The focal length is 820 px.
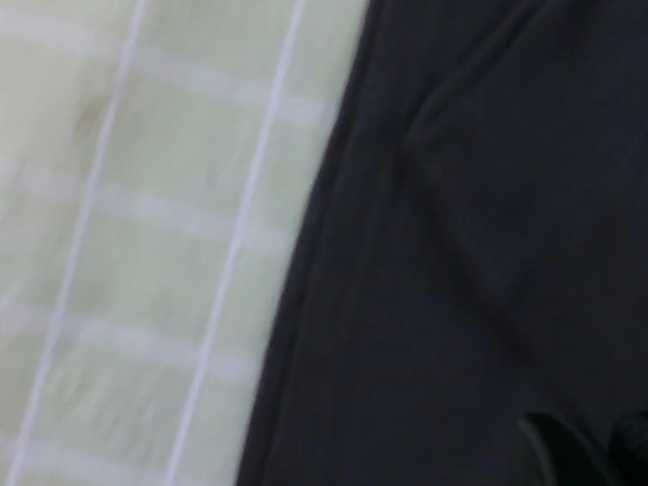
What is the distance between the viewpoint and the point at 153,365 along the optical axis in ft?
0.830

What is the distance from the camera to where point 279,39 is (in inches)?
9.84

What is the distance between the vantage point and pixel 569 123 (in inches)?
10.24

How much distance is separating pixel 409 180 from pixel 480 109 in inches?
1.21

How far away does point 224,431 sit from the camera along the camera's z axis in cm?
25.7

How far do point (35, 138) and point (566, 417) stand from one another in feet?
0.617

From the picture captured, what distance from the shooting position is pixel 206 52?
24.7 centimetres

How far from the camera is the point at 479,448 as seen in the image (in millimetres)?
266

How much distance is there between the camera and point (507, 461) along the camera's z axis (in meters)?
0.267

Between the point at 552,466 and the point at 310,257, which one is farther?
the point at 310,257

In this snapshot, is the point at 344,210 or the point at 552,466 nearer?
the point at 552,466

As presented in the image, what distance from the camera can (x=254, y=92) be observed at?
0.250m

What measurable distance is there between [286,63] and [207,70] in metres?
0.024

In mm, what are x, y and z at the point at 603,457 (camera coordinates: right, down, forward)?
(35, 27, 104)

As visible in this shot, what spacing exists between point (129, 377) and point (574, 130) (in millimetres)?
158

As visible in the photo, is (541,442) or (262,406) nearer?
(541,442)

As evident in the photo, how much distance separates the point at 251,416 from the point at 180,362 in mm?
28

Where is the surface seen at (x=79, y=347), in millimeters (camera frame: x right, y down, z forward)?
(-76, 33, 250)

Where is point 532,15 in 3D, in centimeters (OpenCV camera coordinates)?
(6.3, -6.9, 25.6)

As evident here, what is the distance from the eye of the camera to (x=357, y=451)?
261 millimetres

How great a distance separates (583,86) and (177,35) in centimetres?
12.5
